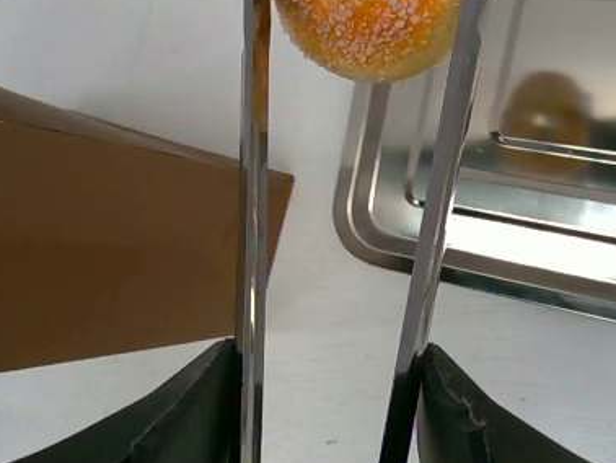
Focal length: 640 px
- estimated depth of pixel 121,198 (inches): 11.9
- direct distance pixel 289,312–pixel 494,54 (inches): 8.1
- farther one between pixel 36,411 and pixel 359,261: pixel 36,411
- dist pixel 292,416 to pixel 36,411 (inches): 9.6
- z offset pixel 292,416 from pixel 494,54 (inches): 2.2
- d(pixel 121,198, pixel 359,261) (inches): 6.4
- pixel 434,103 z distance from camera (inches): 15.3
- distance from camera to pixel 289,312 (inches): 17.0
